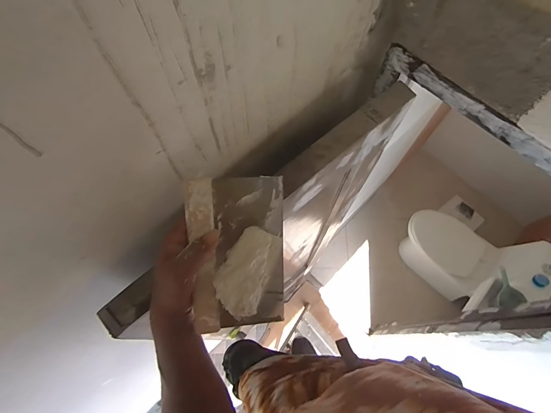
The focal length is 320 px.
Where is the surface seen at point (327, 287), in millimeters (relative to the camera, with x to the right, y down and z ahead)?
(448, 699, 2731)

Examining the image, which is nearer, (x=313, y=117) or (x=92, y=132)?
(x=92, y=132)

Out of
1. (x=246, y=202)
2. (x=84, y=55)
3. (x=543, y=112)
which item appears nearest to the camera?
(x=84, y=55)

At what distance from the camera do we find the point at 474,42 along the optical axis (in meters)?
0.457

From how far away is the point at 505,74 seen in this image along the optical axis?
1.498 ft

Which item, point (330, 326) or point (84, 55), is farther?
point (330, 326)

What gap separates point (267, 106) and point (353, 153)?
18.9 cm

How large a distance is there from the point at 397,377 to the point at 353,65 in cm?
51.6

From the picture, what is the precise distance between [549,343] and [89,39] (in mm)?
1153

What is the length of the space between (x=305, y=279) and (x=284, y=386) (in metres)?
2.105

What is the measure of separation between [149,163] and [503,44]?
494 mm

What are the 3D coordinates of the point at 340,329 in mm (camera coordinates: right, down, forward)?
(547, 1030, 2654)

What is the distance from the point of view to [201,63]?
12.70 inches

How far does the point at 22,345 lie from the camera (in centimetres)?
45.2

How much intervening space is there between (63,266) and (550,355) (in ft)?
3.793

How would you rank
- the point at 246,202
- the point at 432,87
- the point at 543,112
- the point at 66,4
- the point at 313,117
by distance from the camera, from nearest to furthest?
the point at 66,4, the point at 246,202, the point at 543,112, the point at 432,87, the point at 313,117

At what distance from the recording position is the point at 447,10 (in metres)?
0.454

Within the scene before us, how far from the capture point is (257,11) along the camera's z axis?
1.075 feet

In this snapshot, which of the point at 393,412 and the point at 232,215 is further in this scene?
the point at 232,215

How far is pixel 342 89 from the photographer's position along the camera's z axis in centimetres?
63.4

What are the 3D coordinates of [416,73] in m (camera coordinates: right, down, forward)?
(0.253, -0.240, 0.567)

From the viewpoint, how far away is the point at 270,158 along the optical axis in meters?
0.605

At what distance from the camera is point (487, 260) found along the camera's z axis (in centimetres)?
228.3
